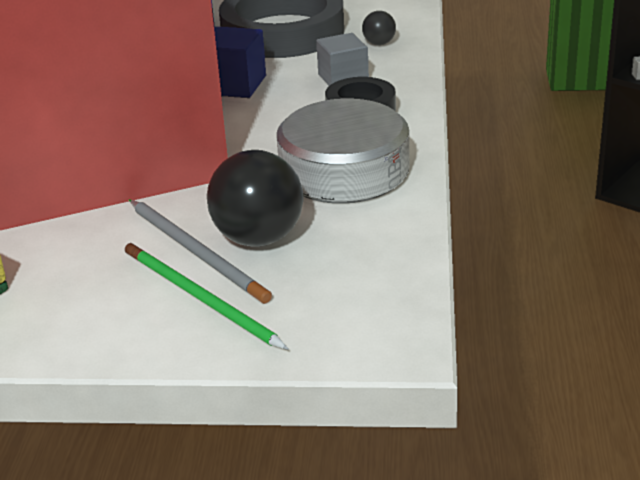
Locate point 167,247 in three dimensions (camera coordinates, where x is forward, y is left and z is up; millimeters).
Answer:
(680, 91, -4)

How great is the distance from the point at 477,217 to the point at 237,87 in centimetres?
148.9

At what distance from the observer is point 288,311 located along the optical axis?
2.037ft

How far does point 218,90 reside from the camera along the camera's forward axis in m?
0.711

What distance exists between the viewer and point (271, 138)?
790 mm

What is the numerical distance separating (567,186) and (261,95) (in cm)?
161.5

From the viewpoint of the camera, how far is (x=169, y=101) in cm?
70.3

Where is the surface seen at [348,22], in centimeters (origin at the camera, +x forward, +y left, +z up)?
(95.7, -2.4, 18.3)

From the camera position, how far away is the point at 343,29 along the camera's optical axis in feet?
3.068

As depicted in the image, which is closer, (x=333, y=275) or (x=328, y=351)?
(x=328, y=351)

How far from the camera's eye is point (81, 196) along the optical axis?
2.342 feet

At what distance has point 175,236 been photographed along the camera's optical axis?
2.229 ft

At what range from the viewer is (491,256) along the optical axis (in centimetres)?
216.2

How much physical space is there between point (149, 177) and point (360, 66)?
0.206 meters

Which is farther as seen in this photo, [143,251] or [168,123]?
[168,123]

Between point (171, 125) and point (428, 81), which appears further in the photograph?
point (428, 81)

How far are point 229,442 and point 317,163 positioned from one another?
3.746 feet
